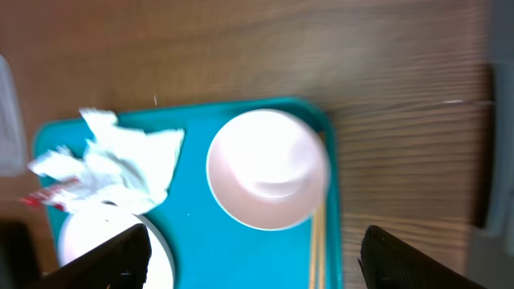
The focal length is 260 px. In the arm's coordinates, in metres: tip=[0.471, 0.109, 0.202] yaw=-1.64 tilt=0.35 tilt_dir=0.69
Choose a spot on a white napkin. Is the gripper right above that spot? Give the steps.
White napkin: pixel (122, 172)
Going straight down, the gripper lands at: (299, 144)
Offset right in the picture ~ -0.213 m
Offset up in the picture ~ -0.042 m
Picture right, in the arm's axes = (cos(yaw), sin(yaw)) = (cos(-1.64), sin(-1.64)) = (-0.069, -0.998)
Picture up, in the arm's axes = (-sin(yaw), cos(yaw)) = (0.998, -0.069)
Move = offset right * picture right + offset up * picture up = -0.213 * (-0.069, -0.998) + (-0.042) * (0.998, -0.069) = (-0.027, 0.215) m
New position = tip + move = (0.471, 0.109) + (-0.027, 0.215) = (0.444, 0.324) m
Length of the move = sqrt((-0.027)**2 + 0.215**2) = 0.217 m
Lined up (within 0.02 m)? 0.217 >= 0.02, so no
